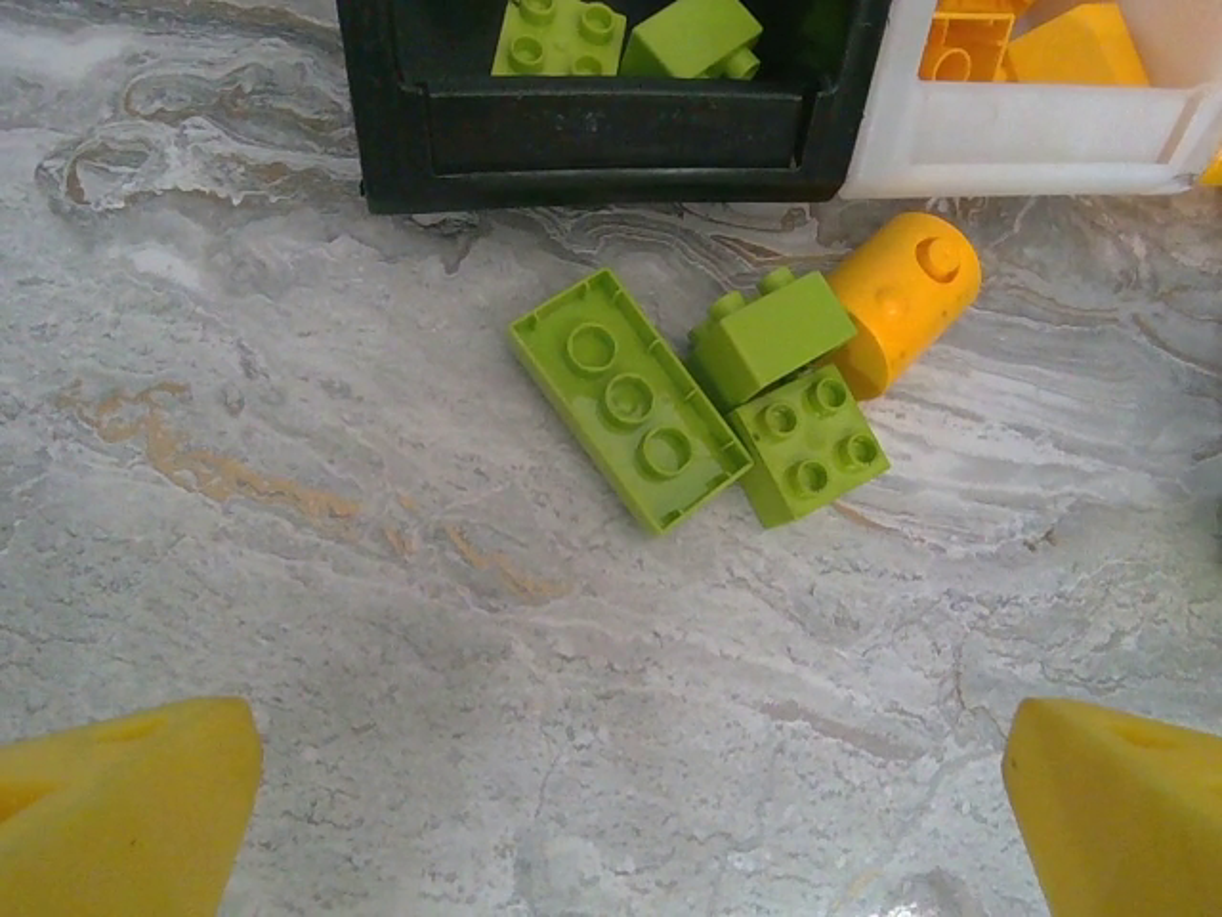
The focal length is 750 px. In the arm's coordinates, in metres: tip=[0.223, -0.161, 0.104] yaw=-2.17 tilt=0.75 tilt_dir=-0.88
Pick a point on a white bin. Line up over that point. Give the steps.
White bin: at (1012, 144)
Going straight down, the gripper lands at: (537, 705)
Offset right in the image: about 0.120 m
Offset up in the image: about 0.146 m
Image right, in the arm's axes = (cos(yaw), sin(yaw)) = (cos(-2.17), sin(-2.17)) = (-0.564, -0.826)
Image up, in the arm's axes = (-sin(yaw), cos(yaw)) = (0.826, -0.564)
Move = offset right * image right + offset up * image up = 0.120 * (-0.564, -0.826) + 0.146 * (0.826, -0.564) = (0.053, -0.181) m
Target = tip + move = (0.223, -0.161) + (0.053, -0.181) = (0.276, -0.342) m
Distance to move = sqrt(0.053^2 + (-0.181)^2) = 0.189 m
Lined up already (within 0.02 m)? 0.189 >= 0.02, so no
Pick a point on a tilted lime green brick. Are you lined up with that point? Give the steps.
Tilted lime green brick: at (770, 335)
Going straight down, the gripper lands at: (537, 705)
Offset right in the image: about 0.048 m
Offset up in the image: about 0.085 m
Image right, in the arm's axes = (cos(yaw), sin(yaw)) = (cos(-2.17), sin(-2.17)) = (-0.564, -0.826)
Image up, in the arm's axes = (-sin(yaw), cos(yaw)) = (0.826, -0.564)
Move = offset right * image right + offset up * image up = 0.048 * (-0.564, -0.826) + 0.085 * (0.826, -0.564) = (0.043, -0.088) m
Target = tip + move = (0.223, -0.161) + (0.043, -0.088) = (0.266, -0.249) m
Distance to move = sqrt(0.043^2 + (-0.088)^2) = 0.098 m
Lined up (within 0.02 m)? 0.098 >= 0.02, so no
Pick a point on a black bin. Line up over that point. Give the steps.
Black bin: at (611, 134)
Going straight down, the gripper lands at: (537, 705)
Offset right in the image: about 0.009 m
Offset up in the image: about 0.129 m
Image right, in the arm's axes = (cos(yaw), sin(yaw)) = (cos(-2.17), sin(-2.17)) = (-0.564, -0.826)
Image up, in the arm's axes = (-sin(yaw), cos(yaw)) = (0.826, -0.564)
Move = offset right * image right + offset up * image up = 0.009 * (-0.564, -0.826) + 0.129 * (0.826, -0.564) = (0.101, -0.080) m
Target = tip + move = (0.223, -0.161) + (0.101, -0.080) = (0.324, -0.241) m
Distance to move = sqrt(0.101^2 + (-0.080)^2) = 0.129 m
Lined up already (within 0.02 m)? 0.129 >= 0.02, so no
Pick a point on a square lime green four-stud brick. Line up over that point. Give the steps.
Square lime green four-stud brick: at (812, 444)
Going straight down, the gripper lands at: (537, 705)
Offset right in the image: about 0.064 m
Offset up in the image: about 0.063 m
Image right, in the arm's axes = (cos(yaw), sin(yaw)) = (cos(-2.17), sin(-2.17)) = (-0.564, -0.826)
Image up, in the arm's axes = (-sin(yaw), cos(yaw)) = (0.826, -0.564)
Move = offset right * image right + offset up * image up = 0.064 * (-0.564, -0.826) + 0.063 * (0.826, -0.564) = (0.016, -0.088) m
Target = tip + move = (0.223, -0.161) + (0.016, -0.088) = (0.239, -0.249) m
Distance to move = sqrt(0.016^2 + (-0.088)^2) = 0.089 m
Lined up already (within 0.02 m)? 0.089 >= 0.02, so no
